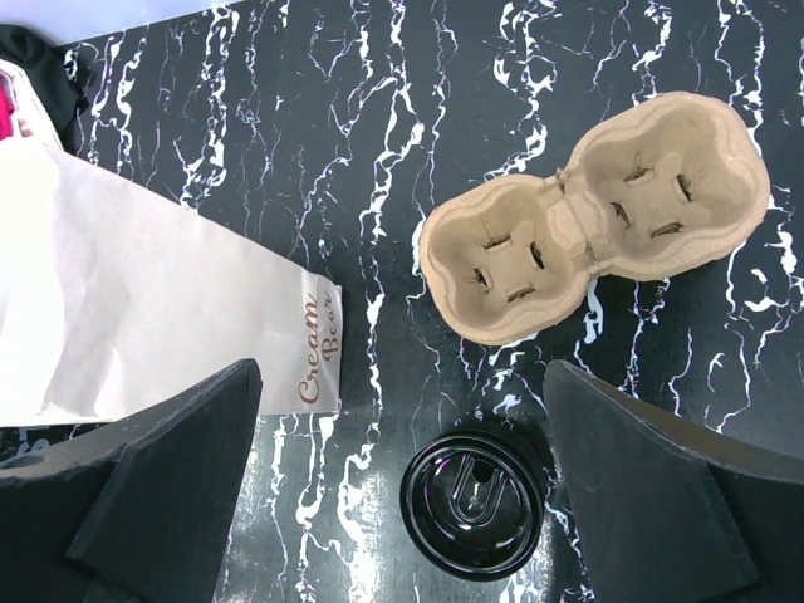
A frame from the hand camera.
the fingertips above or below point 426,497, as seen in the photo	above
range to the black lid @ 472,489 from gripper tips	20 cm
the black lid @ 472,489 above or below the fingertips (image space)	below
